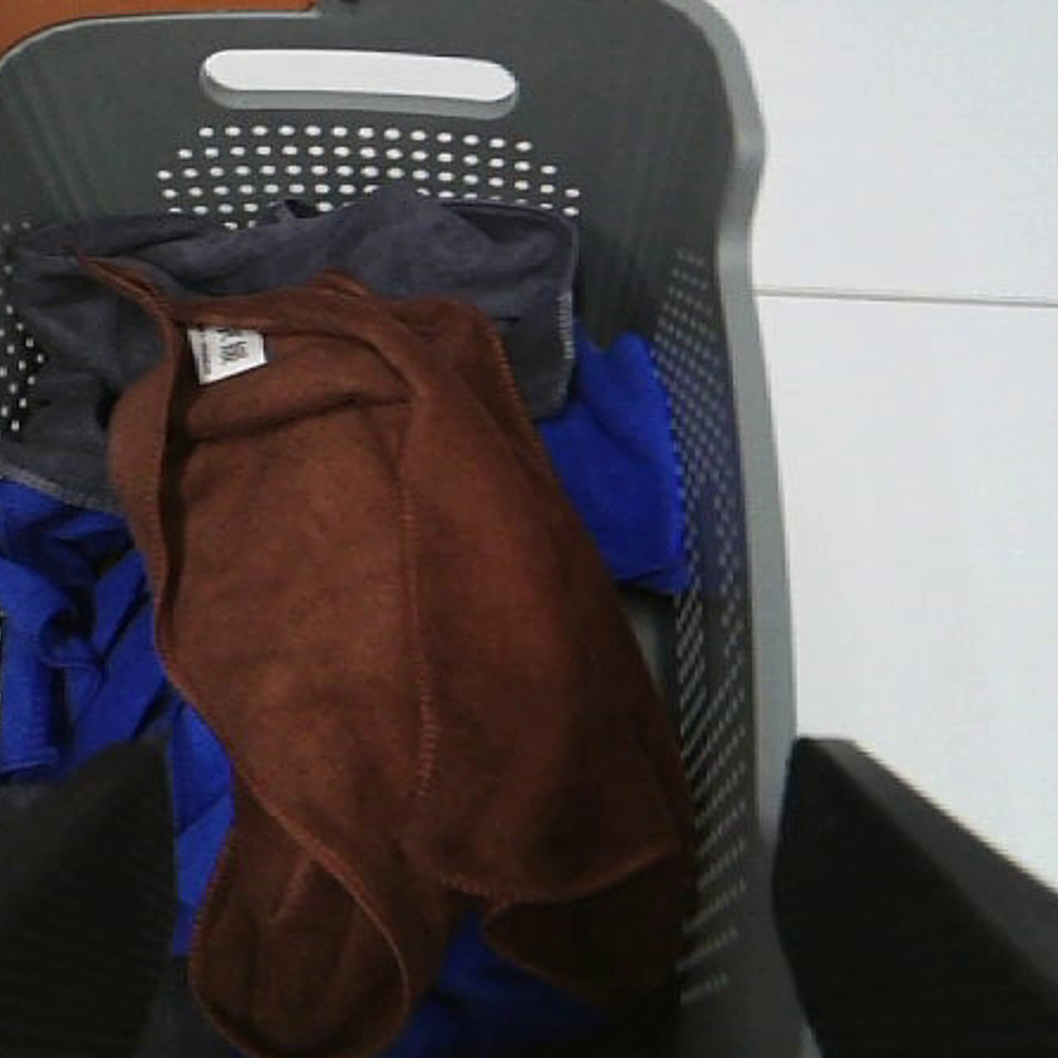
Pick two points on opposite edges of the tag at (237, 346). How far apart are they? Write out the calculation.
True size ~ 2.5 cm
Edges: (196, 357), (263, 340)
Apparent size = sqrt((263 - 196)**2 + (357 - 340)**2) = 69 px
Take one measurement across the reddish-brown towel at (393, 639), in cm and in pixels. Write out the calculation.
True size ~ 14.6 cm
Edges: (170, 675), (618, 604)
Apparent size = sqrt((618 - 170)**2 + (675 - 604)**2) = 454 px
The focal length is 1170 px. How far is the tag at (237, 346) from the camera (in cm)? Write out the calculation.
Distance from the camera = focal length * true size / apparent size = 1170 * 2.5 / 69 = 42.4 cm
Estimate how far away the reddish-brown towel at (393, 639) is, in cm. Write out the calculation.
Distance from the camera = focal length * true size / apparent size = 1170 * 14.6 / 454 = 37.6 cm
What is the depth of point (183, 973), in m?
0.373
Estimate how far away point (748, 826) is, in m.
0.302
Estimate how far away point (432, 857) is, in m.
0.324
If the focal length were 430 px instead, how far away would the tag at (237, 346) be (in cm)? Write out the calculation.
Distance from the camera = focal length * true size / apparent size = 430 * 2.5 / 69 = 15.6 cm
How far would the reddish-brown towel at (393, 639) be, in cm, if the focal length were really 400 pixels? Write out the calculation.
Distance from the camera = focal length * true size / apparent size = 400 * 14.6 / 454 = 12.9 cm
